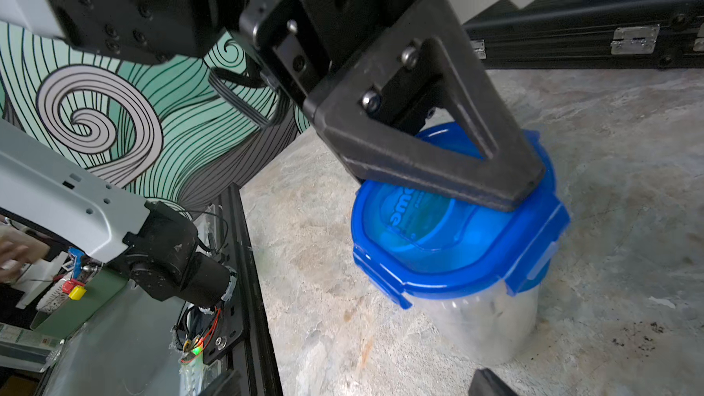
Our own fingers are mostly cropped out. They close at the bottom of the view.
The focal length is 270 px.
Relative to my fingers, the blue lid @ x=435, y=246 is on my right.
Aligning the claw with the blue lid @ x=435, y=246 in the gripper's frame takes 0.035 m right and 0.033 m up.
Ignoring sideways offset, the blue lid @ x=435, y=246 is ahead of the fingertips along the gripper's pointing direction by 0.036 m.
